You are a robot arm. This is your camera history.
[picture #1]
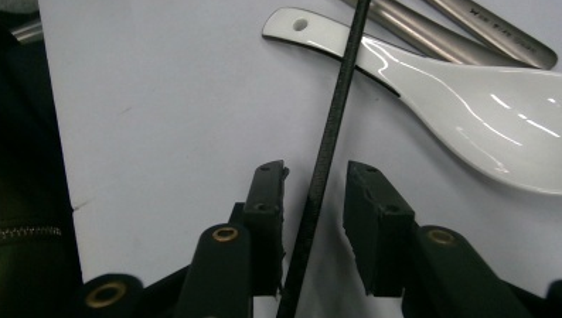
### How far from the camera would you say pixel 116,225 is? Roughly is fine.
Depth: 0.12 m.

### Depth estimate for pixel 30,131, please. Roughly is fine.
Around 0.19 m.

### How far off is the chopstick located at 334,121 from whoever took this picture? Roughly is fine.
0.11 m.

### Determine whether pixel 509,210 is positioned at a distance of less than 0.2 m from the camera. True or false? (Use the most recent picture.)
true

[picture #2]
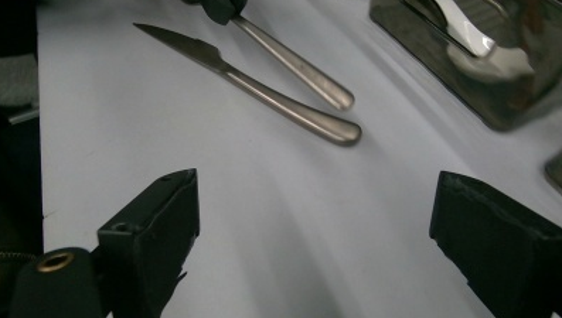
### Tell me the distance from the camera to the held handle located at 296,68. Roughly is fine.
Approximately 0.20 m.

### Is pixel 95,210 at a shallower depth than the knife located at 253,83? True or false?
true

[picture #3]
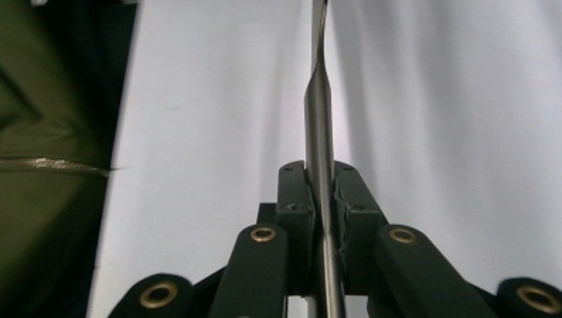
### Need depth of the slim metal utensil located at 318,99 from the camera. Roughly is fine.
Maybe 0.11 m.

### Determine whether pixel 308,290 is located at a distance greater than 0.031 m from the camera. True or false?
true

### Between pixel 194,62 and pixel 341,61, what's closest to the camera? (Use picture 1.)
It's pixel 341,61.

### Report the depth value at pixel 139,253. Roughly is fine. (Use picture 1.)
The camera is 0.11 m from pixel 139,253.

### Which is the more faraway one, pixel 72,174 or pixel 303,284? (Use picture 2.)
Pixel 72,174 is further.

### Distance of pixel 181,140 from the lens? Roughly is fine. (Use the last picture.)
Its depth is about 0.17 m.

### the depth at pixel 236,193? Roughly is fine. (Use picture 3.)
Its depth is about 0.15 m.

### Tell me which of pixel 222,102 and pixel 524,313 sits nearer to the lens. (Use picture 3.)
It looks like pixel 524,313 is nearer.

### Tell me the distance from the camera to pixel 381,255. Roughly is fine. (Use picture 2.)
Somewhere near 0.15 m.

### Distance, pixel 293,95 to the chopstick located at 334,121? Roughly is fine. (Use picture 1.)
Around 0.03 m.

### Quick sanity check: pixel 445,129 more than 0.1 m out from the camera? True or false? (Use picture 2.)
true

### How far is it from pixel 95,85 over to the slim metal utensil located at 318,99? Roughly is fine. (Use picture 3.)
My estimate is 0.21 m.

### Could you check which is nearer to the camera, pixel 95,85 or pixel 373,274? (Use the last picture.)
Pixel 373,274 is closest.

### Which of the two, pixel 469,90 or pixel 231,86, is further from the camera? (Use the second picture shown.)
It would be pixel 231,86.

